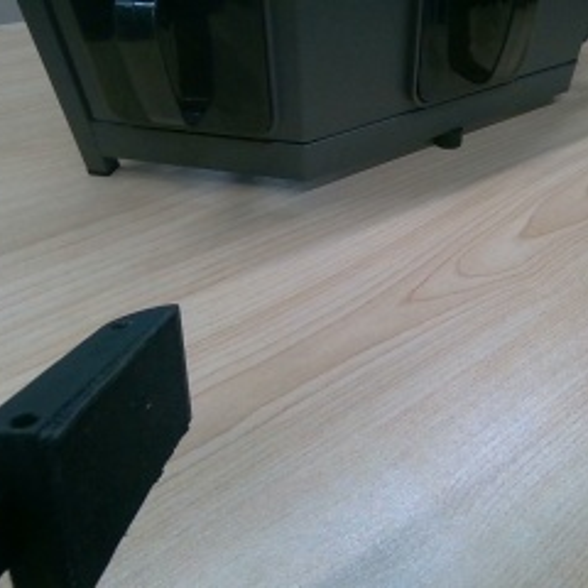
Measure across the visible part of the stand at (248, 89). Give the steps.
True size ≈ 28.9 cm
Edge pixels: (55, 89), (567, 89)
Apparent size = 567 - 55 = 512 px
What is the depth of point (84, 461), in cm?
6.4
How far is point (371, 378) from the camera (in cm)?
18.3
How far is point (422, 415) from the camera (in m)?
0.172
